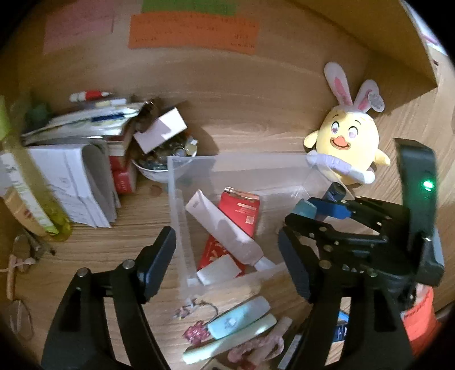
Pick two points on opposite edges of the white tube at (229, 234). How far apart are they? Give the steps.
Real size ≈ 3.1 cm
Opposite edges: (220, 244), (237, 226)
Apparent size = √((237 − 220)² + (244 − 226)²) = 25 px
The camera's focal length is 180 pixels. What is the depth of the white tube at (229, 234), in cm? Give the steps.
Distance from the camera = focal length × real size / apparent size = 180 × 3.1 / 25 = 22.3 cm
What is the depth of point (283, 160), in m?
0.271
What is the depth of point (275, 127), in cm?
36.5
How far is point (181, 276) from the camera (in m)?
0.114
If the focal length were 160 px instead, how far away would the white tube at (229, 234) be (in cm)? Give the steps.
Distance from the camera = focal length × real size / apparent size = 160 × 3.1 / 25 = 19.8 cm
